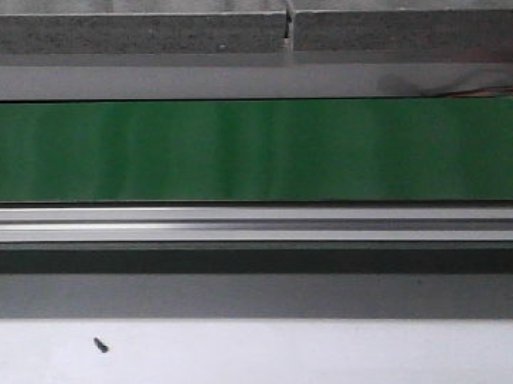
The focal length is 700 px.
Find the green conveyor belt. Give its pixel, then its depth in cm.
(435, 148), 41.4 cm
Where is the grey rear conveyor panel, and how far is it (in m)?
(2, 78), 0.689 m
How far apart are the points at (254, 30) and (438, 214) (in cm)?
32.3
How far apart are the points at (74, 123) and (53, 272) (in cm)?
10.0
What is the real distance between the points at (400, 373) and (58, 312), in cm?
18.3
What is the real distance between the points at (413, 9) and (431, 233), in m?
0.333
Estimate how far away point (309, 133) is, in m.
0.436
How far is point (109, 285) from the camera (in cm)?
41.2
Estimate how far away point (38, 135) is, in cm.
44.6
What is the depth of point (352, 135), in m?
0.431
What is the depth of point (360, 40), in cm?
64.2
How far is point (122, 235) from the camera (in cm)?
37.1
